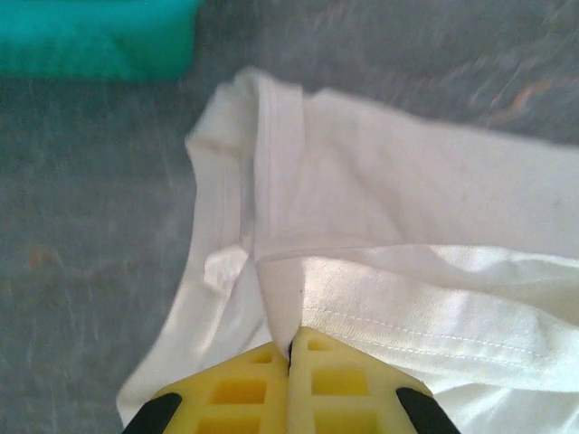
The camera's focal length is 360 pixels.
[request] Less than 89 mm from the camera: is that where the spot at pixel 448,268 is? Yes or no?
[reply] no
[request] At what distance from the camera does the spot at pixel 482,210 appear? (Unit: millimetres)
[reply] 219 mm
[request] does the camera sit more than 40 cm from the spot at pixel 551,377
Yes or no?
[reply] no
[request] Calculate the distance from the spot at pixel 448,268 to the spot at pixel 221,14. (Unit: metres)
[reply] 0.209 m
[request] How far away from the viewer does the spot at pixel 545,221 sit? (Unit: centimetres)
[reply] 21.8 cm
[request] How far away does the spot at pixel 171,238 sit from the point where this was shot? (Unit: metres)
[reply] 0.213 m
